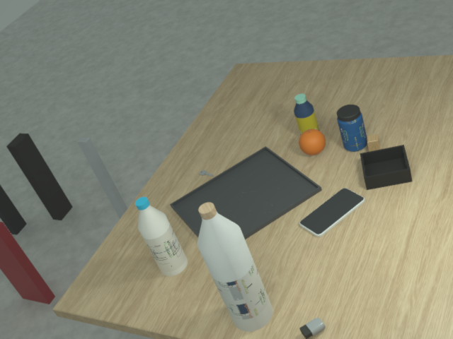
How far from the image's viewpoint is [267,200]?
1.60 metres

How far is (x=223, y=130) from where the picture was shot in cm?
192.5

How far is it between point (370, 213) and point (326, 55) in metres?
2.61

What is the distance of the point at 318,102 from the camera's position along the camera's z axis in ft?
6.19

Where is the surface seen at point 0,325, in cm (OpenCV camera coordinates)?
(-104.1, 71.8, 290.6)

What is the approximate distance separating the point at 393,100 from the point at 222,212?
0.59 m

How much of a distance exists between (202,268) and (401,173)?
1.701 ft

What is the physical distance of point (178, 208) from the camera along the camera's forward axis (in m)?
1.69

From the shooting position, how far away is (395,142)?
5.354 ft

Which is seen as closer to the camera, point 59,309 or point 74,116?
point 59,309

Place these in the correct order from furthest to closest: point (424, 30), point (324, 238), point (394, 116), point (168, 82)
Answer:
point (168, 82) > point (424, 30) > point (394, 116) > point (324, 238)

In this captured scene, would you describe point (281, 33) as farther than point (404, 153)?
Yes

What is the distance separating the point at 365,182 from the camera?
1.51 metres

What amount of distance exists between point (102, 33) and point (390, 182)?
4.29 m

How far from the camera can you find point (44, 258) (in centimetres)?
319.7

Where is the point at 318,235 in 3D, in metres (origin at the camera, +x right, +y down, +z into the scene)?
(0.210, 0.152, 1.446)

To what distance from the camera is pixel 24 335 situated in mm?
2807
